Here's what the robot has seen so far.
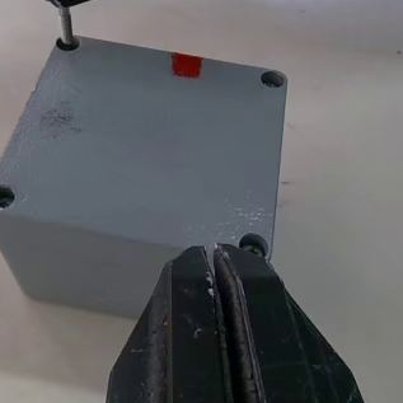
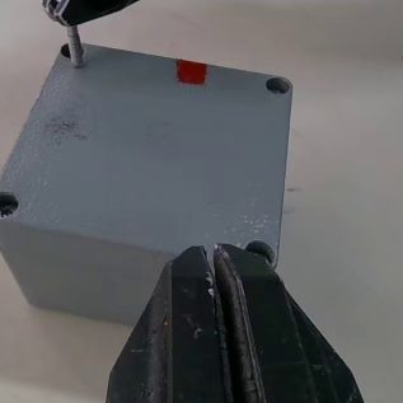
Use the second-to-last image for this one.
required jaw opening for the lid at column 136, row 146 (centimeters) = 7.4
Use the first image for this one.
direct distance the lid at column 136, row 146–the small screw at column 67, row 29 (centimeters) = 4.8
